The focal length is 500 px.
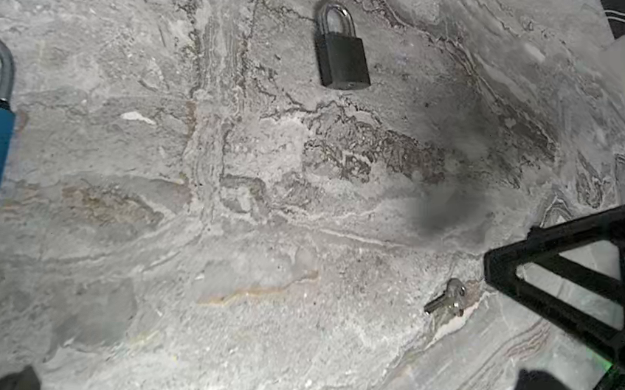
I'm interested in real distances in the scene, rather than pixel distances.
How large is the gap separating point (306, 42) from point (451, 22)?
0.505ft

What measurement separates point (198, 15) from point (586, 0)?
0.496 meters

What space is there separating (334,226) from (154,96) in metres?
0.114

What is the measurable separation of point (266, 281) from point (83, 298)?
0.082 metres

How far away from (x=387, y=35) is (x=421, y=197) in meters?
0.103

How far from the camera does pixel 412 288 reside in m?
0.300

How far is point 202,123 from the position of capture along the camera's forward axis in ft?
0.750

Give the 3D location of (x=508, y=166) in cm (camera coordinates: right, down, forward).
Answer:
(14.8, -2.4, 38.8)

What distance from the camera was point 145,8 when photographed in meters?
0.219

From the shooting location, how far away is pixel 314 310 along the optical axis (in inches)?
10.01

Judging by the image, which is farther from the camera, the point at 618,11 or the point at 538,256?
the point at 618,11

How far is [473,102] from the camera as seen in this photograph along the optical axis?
375 mm

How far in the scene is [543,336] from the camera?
1.225 ft

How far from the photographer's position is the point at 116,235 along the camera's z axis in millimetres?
197

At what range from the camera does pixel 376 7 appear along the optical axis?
0.325m

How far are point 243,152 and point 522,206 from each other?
24.5 centimetres

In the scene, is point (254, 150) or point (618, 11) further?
point (618, 11)

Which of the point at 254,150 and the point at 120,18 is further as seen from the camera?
the point at 254,150

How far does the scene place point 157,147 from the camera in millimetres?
213

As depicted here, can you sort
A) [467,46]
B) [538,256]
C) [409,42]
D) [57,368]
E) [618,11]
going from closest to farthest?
1. [57,368]
2. [538,256]
3. [409,42]
4. [467,46]
5. [618,11]

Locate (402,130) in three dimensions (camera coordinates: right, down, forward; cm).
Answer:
(5.6, -4.1, 31.9)

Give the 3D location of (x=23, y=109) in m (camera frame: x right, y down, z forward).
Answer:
(-0.112, -0.031, 0.181)

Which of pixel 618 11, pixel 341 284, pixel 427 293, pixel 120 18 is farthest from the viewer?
pixel 618 11
